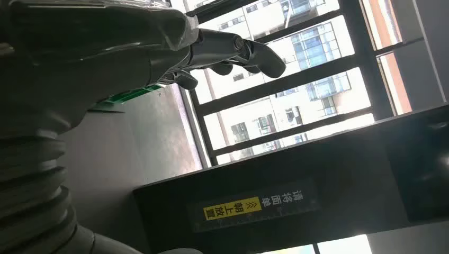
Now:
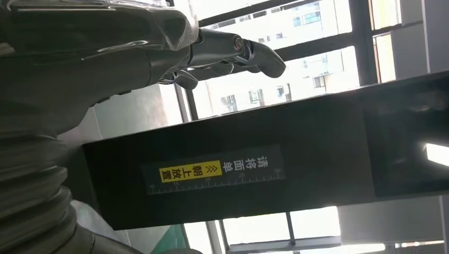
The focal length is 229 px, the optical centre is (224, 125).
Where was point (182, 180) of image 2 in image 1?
[225, 217]
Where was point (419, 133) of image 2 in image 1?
[438, 159]
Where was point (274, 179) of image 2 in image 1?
[310, 210]
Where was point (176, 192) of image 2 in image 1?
[220, 229]
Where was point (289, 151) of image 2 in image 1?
[321, 183]
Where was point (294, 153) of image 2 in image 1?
[326, 185]
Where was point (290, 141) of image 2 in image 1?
[321, 174]
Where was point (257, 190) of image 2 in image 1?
[295, 222]
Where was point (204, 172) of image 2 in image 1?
[244, 208]
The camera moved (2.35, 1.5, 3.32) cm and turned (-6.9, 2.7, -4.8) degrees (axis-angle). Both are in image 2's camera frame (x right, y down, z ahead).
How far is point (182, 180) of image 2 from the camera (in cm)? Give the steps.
Match in image 1: (225, 217)
Lens distortion: small
Without the rotation = (225, 217) rotated by (6.9, -2.7, 4.8) degrees = (208, 186)
Parallax in x = 208 - 182 = 26 px
Pixels from centre = 208 - 224 = -16 px
Depth = (focal length * move right - pixels from centre * move ahead) / parallax = (229 * 2.35 - (-16) * 3.32) / 26 = (538.15 - (-53.12)) / 26 = 591.27 / 26 = 22.7 cm
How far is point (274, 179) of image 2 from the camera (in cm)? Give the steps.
Match in image 1: (310, 210)
Lens distortion: small
Without the rotation = (310, 210) rotated by (6.9, -2.7, 4.8) degrees = (289, 185)
Parallax in x = 289 - 274 = 15 px
Pixels from centre = 289 - 224 = 65 px
Depth = (focal length * move right - pixels from centre * move ahead) / parallax = (229 * 2.35 - 65 * 3.32) / 15 = (538.15 - 215.8) / 15 = 322.35 / 15 = 21.5 cm
